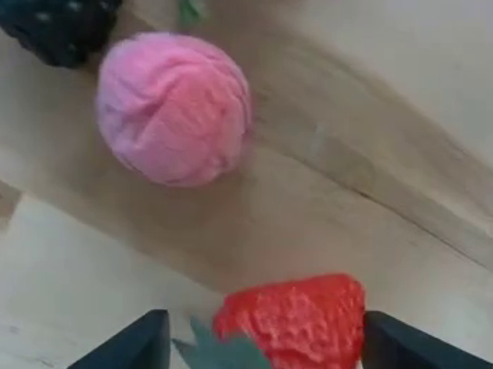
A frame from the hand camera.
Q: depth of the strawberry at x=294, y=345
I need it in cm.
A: Close to 9.7 centimeters.
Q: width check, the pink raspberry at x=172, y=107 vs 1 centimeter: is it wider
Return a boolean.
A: true
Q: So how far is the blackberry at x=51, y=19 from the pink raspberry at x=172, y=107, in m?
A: I get 0.026 meters.
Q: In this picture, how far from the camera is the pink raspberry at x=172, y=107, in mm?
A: It's roughly 73 millimeters from the lens.
